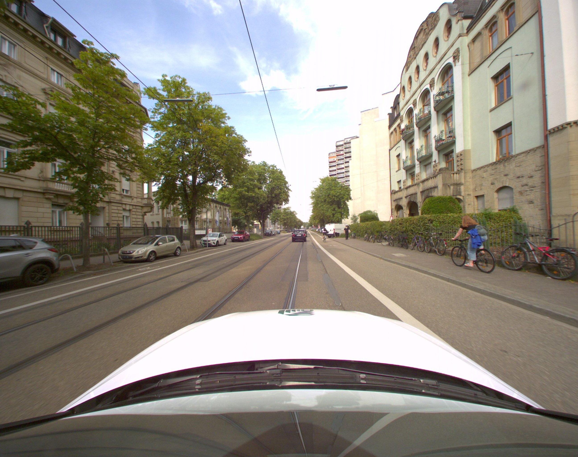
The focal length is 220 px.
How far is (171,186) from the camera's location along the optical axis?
17166 millimetres

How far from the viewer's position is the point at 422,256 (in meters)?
9.81

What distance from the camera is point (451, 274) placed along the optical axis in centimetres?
634

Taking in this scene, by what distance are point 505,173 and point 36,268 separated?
74.4 ft

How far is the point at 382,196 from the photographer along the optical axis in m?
36.9

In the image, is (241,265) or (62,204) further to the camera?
(62,204)

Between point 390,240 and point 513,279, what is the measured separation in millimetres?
10343

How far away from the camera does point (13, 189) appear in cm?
1464

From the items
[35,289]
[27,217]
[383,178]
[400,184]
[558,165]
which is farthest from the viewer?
[383,178]

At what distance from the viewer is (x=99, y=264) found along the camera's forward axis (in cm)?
1149

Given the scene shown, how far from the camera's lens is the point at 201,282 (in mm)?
6529

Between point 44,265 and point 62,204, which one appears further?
point 62,204

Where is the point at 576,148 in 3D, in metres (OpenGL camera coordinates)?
(12.73, 3.48, -9.71)

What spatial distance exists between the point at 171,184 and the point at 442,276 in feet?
61.6

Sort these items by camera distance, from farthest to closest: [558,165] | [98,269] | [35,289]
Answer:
[558,165]
[98,269]
[35,289]

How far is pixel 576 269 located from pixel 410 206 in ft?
68.0

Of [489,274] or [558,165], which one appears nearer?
[489,274]

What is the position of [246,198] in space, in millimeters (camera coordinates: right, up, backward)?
(-8138, 4988, -38168)

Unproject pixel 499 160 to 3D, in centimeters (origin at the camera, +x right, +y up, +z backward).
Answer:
(1289, 411, -1351)

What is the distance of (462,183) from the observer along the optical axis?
15903 millimetres

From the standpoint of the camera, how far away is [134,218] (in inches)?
970

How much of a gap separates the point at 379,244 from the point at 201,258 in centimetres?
1354

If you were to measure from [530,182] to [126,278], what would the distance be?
19.6 meters
